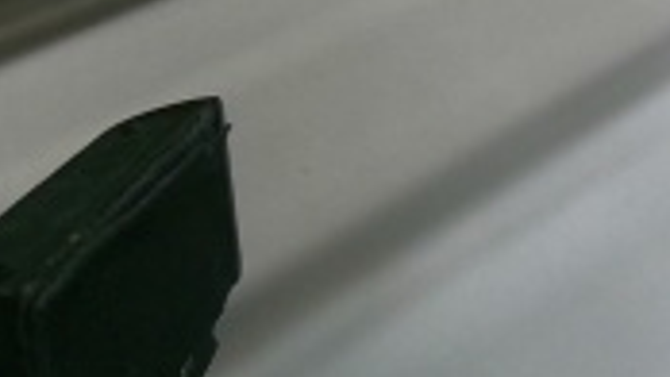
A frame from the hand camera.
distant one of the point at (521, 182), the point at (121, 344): point at (521, 182)
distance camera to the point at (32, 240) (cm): 6.8
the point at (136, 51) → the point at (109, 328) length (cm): 9.7
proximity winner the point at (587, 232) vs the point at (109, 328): point at (109, 328)
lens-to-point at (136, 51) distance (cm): 15.9
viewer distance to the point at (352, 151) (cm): 14.6
